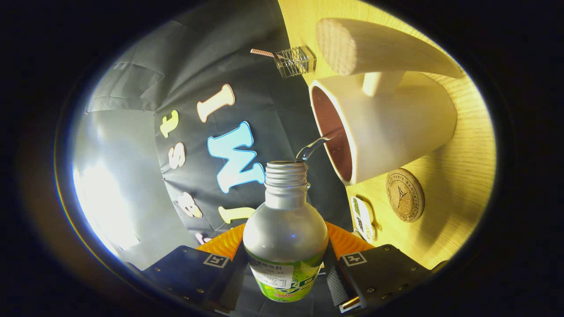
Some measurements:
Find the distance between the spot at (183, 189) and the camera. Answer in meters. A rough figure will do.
The spot at (183, 189) sits about 0.84 meters away.
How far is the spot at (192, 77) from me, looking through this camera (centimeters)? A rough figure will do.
About 66 centimeters from the camera.
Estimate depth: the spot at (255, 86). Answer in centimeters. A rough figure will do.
Approximately 64 centimeters.
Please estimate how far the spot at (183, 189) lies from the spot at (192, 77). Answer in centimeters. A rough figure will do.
The distance is about 92 centimeters.
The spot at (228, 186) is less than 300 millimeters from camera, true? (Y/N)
N
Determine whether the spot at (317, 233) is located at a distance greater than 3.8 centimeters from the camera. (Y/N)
Y
